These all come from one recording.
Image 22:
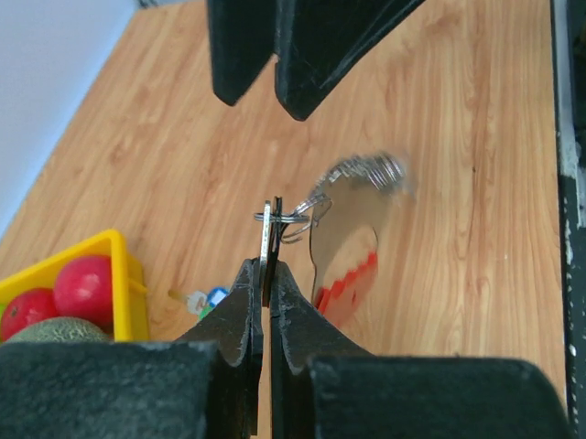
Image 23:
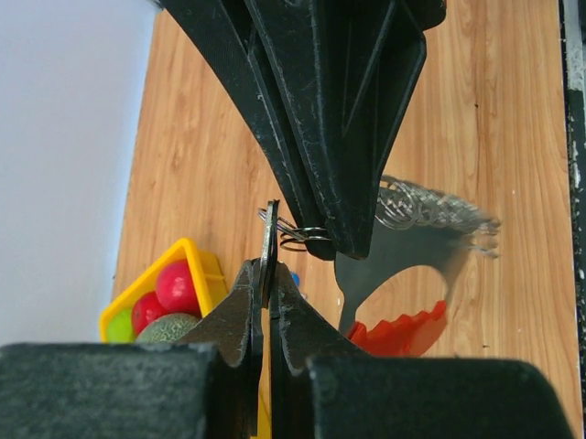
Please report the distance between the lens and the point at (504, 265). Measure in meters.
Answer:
0.352
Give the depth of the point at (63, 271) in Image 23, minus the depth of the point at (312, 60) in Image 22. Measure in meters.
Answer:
0.566
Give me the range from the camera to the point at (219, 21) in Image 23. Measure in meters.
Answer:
0.108
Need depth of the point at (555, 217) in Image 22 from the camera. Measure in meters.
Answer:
0.353
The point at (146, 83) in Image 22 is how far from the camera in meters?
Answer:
0.651
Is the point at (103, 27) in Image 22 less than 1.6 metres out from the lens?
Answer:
Yes.
